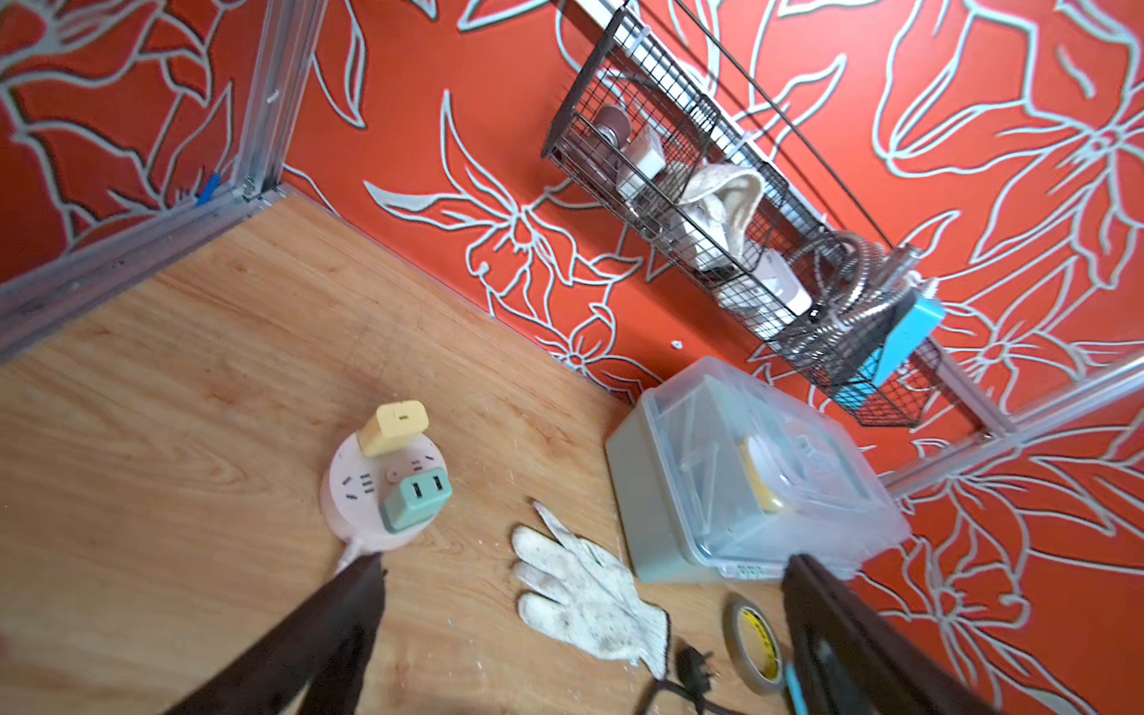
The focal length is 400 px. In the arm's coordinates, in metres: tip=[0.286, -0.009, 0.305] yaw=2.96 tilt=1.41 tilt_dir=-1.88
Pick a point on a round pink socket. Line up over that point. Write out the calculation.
Round pink socket: at (366, 490)
Going straight down, the gripper lands: below the picture
Gap right in the picture ≈ -0.017 m
Gap up in the picture ≈ 0.149 m
Picture right, in the arm's axes = (cos(yaw), sin(yaw)) = (cos(2.96), sin(2.96)) = (-0.984, 0.181)
Picture up, in the arm's axes = (-sin(yaw), cos(yaw)) = (-0.181, -0.984)
Move = gap right * picture right + gap up * picture up = -0.017 * (-0.984, 0.181) + 0.149 * (-0.181, -0.984) = (-0.010, -0.150) m
New position = tip + move = (0.286, -0.009) + (-0.010, -0.150) = (0.276, -0.159) m
Length of the move = sqrt((-0.010)^2 + (-0.150)^2) = 0.150 m
Lined up before the move (within 0.02 m)? 0.150 >= 0.02, so no
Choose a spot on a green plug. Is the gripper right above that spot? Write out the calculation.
Green plug: at (415, 499)
Going straight down, the gripper lands: below the picture
Gap right in the picture ≈ 0.013 m
Gap up in the picture ≈ 0.130 m
Picture right, in the arm's axes = (cos(yaw), sin(yaw)) = (cos(2.96), sin(2.96)) = (-0.984, 0.181)
Picture up, in the arm's axes = (-sin(yaw), cos(yaw)) = (-0.181, -0.984)
Move = gap right * picture right + gap up * picture up = 0.013 * (-0.984, 0.181) + 0.130 * (-0.181, -0.984) = (-0.036, -0.126) m
New position = tip + move = (0.286, -0.009) + (-0.036, -0.126) = (0.250, -0.135) m
Length of the move = sqrt((-0.036)^2 + (-0.126)^2) = 0.131 m
Lined up (within 0.02 m)? 0.131 >= 0.02, so no
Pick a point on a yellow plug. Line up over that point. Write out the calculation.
Yellow plug: at (394, 428)
Going straight down, the gripper lands: below the picture
Gap right in the picture ≈ -0.022 m
Gap up in the picture ≈ 0.180 m
Picture right, in the arm's axes = (cos(yaw), sin(yaw)) = (cos(2.96), sin(2.96)) = (-0.984, 0.181)
Picture up, in the arm's axes = (-sin(yaw), cos(yaw)) = (-0.181, -0.984)
Move = gap right * picture right + gap up * picture up = -0.022 * (-0.984, 0.181) + 0.180 * (-0.181, -0.984) = (-0.011, -0.181) m
New position = tip + move = (0.286, -0.009) + (-0.011, -0.181) = (0.275, -0.190) m
Length of the move = sqrt((-0.011)^2 + (-0.181)^2) = 0.181 m
Lined up before the move (within 0.02 m)? 0.181 >= 0.02, so no
